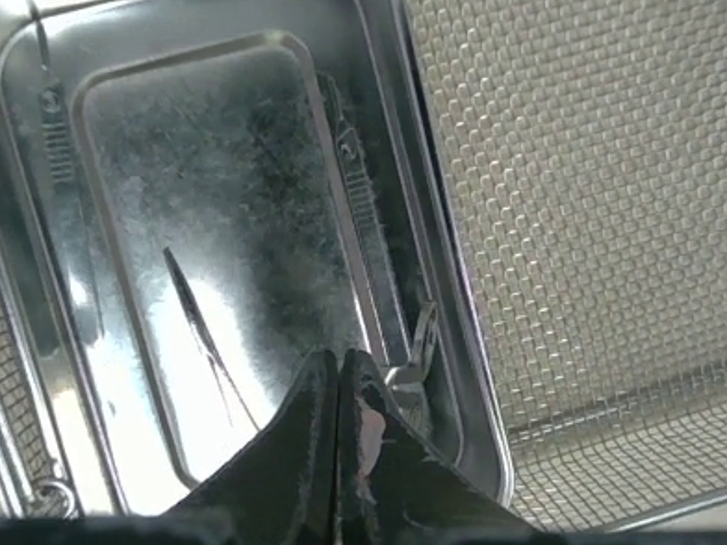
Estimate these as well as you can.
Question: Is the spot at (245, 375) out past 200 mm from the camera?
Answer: Yes.

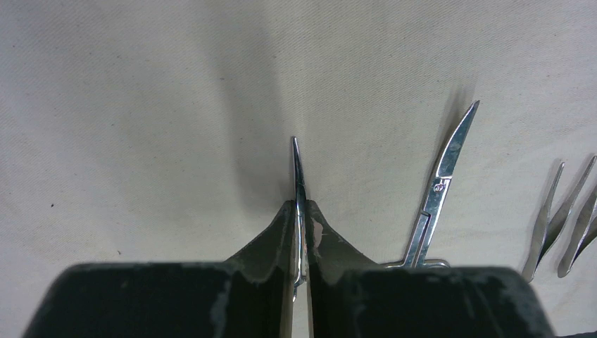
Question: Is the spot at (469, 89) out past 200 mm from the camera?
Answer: No.

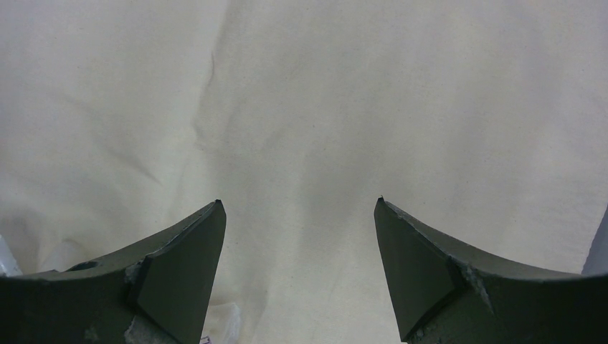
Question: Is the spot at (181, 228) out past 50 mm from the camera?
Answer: Yes.

